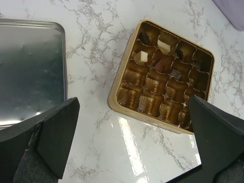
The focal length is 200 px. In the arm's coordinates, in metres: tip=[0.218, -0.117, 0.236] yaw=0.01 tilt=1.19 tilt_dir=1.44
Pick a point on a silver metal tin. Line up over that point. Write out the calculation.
Silver metal tin: at (13, 71)
Going straight down, the gripper lands at: (93, 121)
Gap right in the picture ≈ -0.140 m
Gap up in the picture ≈ 0.079 m
Picture right, in the arm's axes = (cos(yaw), sin(yaw)) = (cos(0.01), sin(0.01)) = (1.000, 0.010)
Picture up, in the arm's axes = (-sin(yaw), cos(yaw)) = (-0.010, 1.000)
Move = gap right * picture right + gap up * picture up = -0.140 * (1.000, 0.010) + 0.079 * (-0.010, 1.000) = (-0.141, 0.078) m
Target = tip + move = (0.218, -0.117) + (-0.141, 0.078) = (0.077, -0.039) m
Length of the move = sqrt((-0.141)^2 + 0.078^2) = 0.161 m
Lined up to begin with (within 0.02 m)? 0.161 >= 0.02, so no
